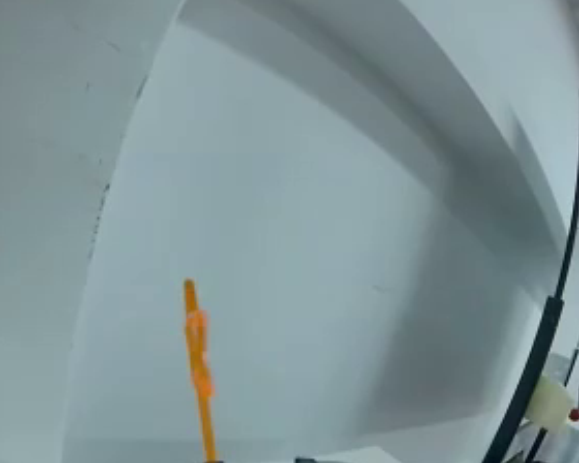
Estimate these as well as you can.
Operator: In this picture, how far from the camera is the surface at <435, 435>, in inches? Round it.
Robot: about 39 inches
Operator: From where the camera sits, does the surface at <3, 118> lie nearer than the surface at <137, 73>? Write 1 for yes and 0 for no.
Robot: 1
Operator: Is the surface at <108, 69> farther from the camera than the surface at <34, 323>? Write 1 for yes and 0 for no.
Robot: 1
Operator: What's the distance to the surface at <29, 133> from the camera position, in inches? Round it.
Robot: about 8 inches
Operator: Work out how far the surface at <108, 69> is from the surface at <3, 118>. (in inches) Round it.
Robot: about 4 inches
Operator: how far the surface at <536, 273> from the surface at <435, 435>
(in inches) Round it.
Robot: about 40 inches
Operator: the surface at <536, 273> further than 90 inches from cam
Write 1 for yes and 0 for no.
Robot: 0
